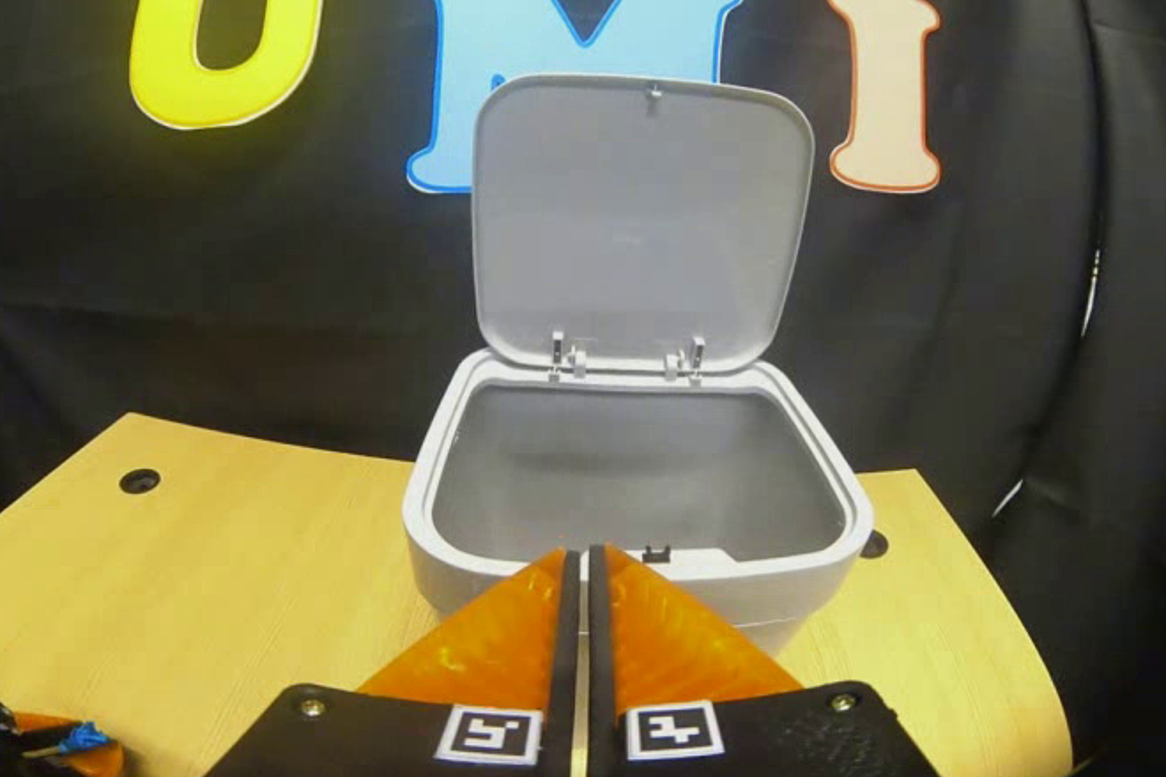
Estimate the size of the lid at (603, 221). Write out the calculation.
Physical size ≈ 18.7 cm
Endpoints: (473, 213), (800, 235)
Size in pixels = √((800 − 473)² + (235 − 213)²) = 328 px
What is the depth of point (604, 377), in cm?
33.5
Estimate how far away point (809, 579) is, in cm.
17.7
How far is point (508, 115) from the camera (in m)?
0.27
